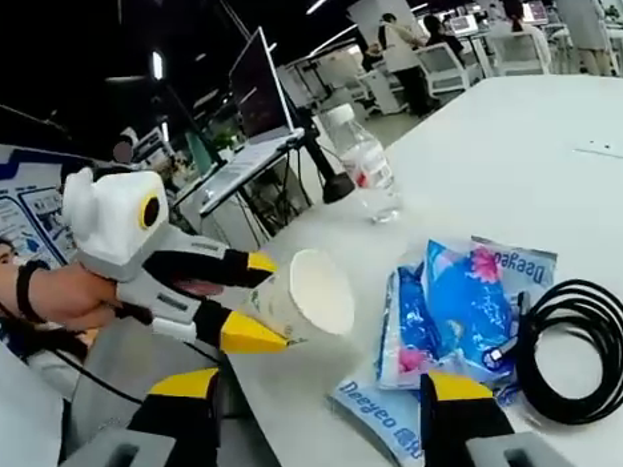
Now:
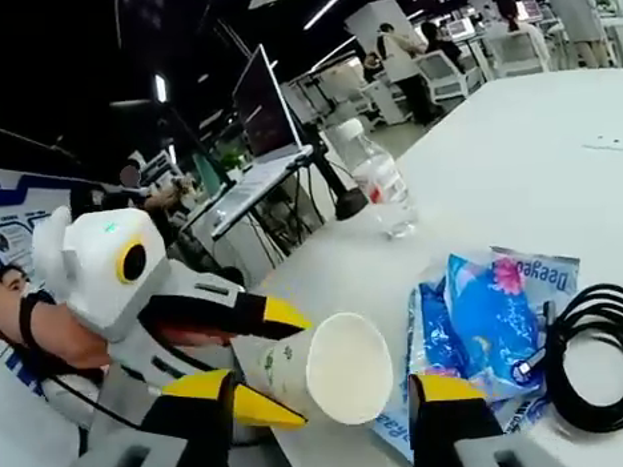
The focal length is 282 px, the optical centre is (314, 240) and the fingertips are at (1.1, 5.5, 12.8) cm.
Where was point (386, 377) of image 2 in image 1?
[355, 344]
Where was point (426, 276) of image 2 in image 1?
[405, 260]
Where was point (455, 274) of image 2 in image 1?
[433, 260]
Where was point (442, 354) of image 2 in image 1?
[416, 336]
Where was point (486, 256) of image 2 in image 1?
[465, 244]
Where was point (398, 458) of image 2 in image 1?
[369, 434]
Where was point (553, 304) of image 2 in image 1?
[527, 295]
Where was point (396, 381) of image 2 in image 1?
[369, 358]
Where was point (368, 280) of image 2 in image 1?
[350, 261]
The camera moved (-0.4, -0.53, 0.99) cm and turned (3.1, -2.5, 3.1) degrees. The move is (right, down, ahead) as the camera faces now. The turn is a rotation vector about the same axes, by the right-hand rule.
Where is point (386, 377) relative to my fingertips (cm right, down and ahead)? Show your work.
Same point in image 1: (355, 344)
Lens distortion: too large to triangulate
Depth ≈ 14.9 cm
Right of the camera ≈ 4.3 cm
Down from the camera ≈ 8.1 cm
From the fingertips = (right, down, depth) − fingertips = (4.3, 8.1, 14.9) − (1.1, 5.5, 12.8) = (3.2, 2.6, 2.1) cm
Between the fingers? no
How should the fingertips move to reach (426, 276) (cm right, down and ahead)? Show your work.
Same point in image 1: (405, 260)
Lens distortion: small
Without the rotation = (405, 260) rotated by (-3.1, 2.5, -3.1) degrees = (421, 270)
Parallax in y = 270 − 276 = -6 px, too small to triangulate
Depth ≈ 25.8 cm
Right of the camera ≈ 10.9 cm
Down from the camera ≈ 3.5 cm
From the fingertips = (right, down, depth) − fingertips = (10.9, 3.5, 25.8) − (1.1, 5.5, 12.8) = (9.8, -2.0, 13.0) cm
Between the fingers? no
